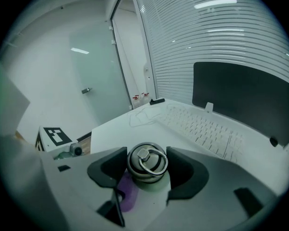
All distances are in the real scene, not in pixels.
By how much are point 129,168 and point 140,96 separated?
1895 millimetres

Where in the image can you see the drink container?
[145, 163]

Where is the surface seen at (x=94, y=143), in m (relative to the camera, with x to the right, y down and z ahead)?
(-0.240, 0.137, 0.294)

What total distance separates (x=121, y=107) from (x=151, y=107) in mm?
1260

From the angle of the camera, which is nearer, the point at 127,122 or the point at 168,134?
the point at 168,134

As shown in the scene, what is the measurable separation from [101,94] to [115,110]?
0.473 m

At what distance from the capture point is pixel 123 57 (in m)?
1.344

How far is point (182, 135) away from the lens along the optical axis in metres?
0.217

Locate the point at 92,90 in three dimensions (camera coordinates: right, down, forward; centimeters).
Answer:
(-103.9, -49.0, 118.0)

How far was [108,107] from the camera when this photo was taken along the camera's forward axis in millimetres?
1470

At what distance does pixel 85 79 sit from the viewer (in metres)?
1.030

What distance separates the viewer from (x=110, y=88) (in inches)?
52.40

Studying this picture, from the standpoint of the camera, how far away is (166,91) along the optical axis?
565 millimetres

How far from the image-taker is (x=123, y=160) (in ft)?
0.318

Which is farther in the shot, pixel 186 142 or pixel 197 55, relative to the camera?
pixel 197 55

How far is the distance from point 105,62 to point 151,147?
1.625 metres

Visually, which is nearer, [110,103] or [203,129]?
[203,129]

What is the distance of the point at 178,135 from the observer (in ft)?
0.759

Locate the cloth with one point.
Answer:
[127, 196]
